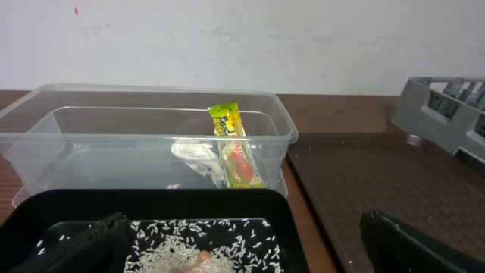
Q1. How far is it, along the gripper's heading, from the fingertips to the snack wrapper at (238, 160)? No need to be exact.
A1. 7 inches

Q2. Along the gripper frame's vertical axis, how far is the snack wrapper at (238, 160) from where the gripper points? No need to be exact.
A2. Down: 3 inches

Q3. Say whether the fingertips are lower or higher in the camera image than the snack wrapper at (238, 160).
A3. Lower

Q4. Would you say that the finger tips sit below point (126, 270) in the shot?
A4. No

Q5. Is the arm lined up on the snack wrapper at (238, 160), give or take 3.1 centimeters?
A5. No

